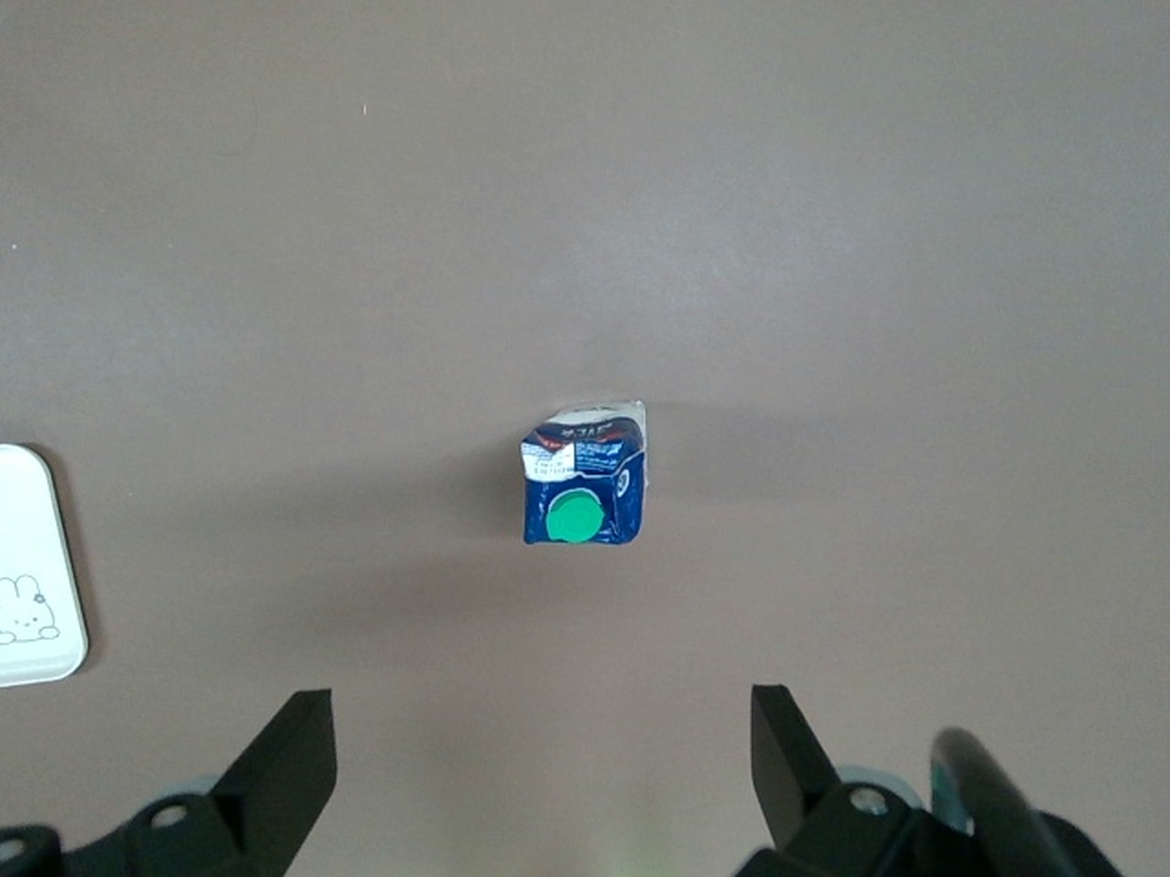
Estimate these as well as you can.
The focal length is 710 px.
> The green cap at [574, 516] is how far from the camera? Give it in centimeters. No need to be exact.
42
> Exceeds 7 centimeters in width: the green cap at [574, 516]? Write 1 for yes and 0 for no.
0
